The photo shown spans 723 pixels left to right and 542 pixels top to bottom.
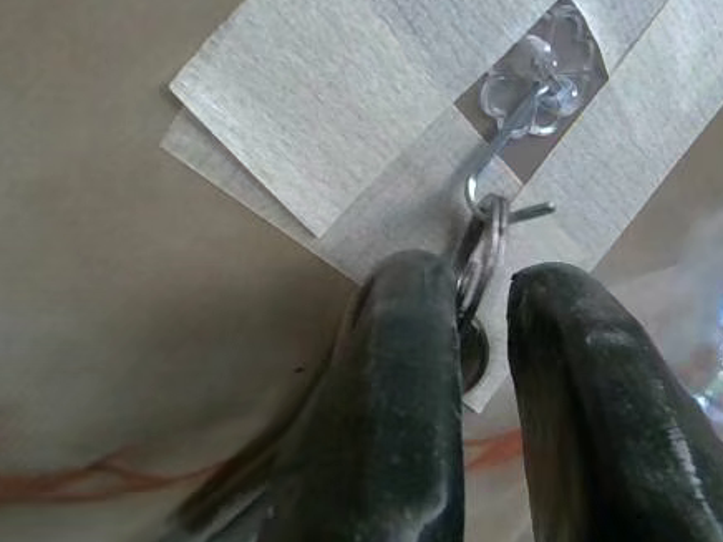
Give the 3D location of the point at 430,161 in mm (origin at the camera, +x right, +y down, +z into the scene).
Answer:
(11, -17, 105)

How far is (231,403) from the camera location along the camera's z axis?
113mm

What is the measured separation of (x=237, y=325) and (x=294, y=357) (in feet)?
0.043

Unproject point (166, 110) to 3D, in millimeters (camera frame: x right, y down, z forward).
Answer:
(-24, -20, 85)

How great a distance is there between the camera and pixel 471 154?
107mm

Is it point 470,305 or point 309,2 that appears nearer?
point 309,2

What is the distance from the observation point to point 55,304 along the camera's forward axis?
9.2cm

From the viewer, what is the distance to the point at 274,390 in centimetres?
11.6

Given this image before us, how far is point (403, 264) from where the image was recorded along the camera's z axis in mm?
102

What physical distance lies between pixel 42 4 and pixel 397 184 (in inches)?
2.08

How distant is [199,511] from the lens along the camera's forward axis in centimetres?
12.3

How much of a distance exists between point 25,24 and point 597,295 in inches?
2.99

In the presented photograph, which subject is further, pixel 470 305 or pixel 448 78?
pixel 470 305

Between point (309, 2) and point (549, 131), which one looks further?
point (549, 131)

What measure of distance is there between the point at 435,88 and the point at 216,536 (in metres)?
0.091

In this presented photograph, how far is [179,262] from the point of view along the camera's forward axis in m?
0.096

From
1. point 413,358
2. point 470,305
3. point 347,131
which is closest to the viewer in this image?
point 413,358

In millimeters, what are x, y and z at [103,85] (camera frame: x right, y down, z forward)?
(-30, -22, 80)

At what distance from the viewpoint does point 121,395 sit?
0.340 feet

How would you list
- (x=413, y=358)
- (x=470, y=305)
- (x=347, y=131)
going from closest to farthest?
1. (x=413, y=358)
2. (x=347, y=131)
3. (x=470, y=305)

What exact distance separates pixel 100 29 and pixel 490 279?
0.250ft

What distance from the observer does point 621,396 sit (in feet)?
0.207

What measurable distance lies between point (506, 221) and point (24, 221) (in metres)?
0.074
